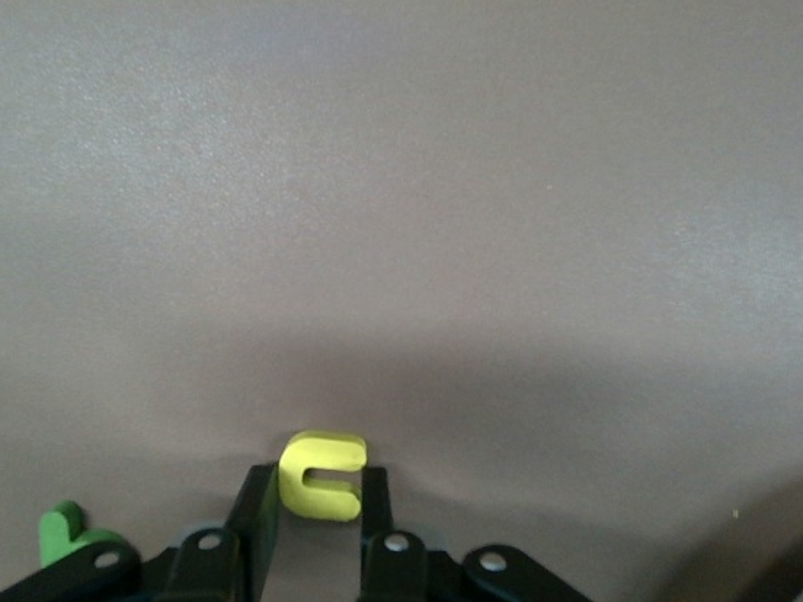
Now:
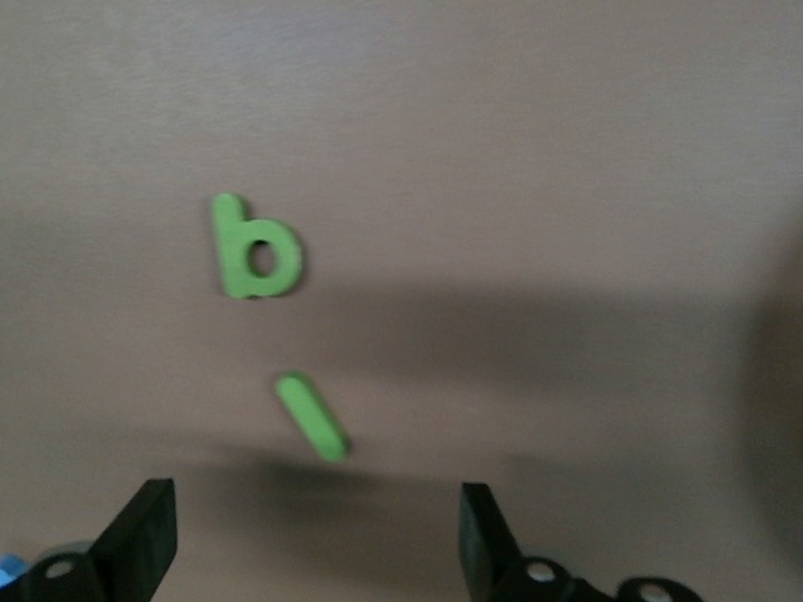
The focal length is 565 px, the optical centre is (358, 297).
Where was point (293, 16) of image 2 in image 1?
[150, 328]
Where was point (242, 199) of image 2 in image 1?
[79, 505]
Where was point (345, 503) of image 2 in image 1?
out of view
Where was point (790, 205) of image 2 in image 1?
[646, 563]
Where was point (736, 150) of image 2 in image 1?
[593, 503]
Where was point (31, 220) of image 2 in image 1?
out of view
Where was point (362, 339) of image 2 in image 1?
out of view
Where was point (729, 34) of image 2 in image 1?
[588, 391]
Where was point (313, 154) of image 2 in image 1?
[159, 467]
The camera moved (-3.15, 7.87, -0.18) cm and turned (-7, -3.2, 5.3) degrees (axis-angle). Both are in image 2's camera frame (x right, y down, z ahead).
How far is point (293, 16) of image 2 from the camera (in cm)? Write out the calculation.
In image 1: (150, 328)
Lens distortion: small
With the camera's turn undone = (150, 328) rotated by (7, 3.2, -5.3) degrees = (186, 276)
Parallax in y = 276 - 16 = 260 px
Pixels from centre = 276 - 297 = -21 px
Depth = (focal length * move down - pixels from centre * move ahead) / parallax = (565 * 7.87 - (-21) * (-0.18)) / 260 = (4446.55 - 3.78) / 260 = 4442.77 / 260 = 17.1 cm
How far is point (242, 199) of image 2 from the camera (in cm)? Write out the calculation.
In image 1: (79, 505)
Lens distortion: small
With the camera's turn undone = (79, 505) rotated by (7, 3.2, -5.3) degrees = (143, 447)
Parallax in y = 447 - 199 = 248 px
Pixels from centre = 447 - 297 = 150 px
Depth = (focal length * move down - pixels from centre * move ahead) / parallax = (565 * 7.87 - 150 * (-0.18)) / 248 = (4446.55 - (-27)) / 248 = 4473.55 / 248 = 18.0 cm
